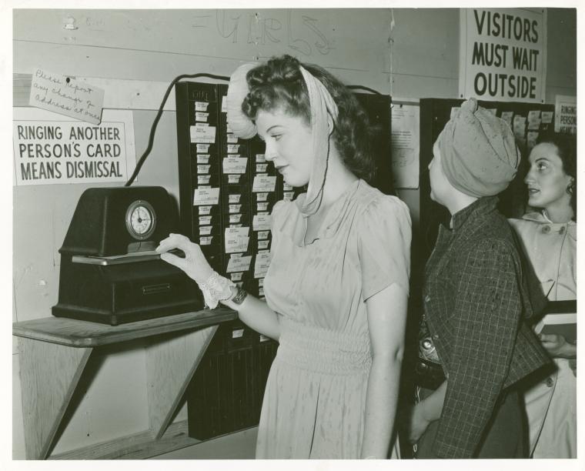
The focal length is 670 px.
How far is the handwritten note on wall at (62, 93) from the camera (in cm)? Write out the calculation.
Edges: (30, 85), (103, 106)
True size ≈ 25.2 cm
Size in the image = √((103 − 30)² + (106 − 85)²) = 76 px
Depth = focal length × true size ÷ size in the image = 670 × 25.2 ÷ 76 = 222.2 cm
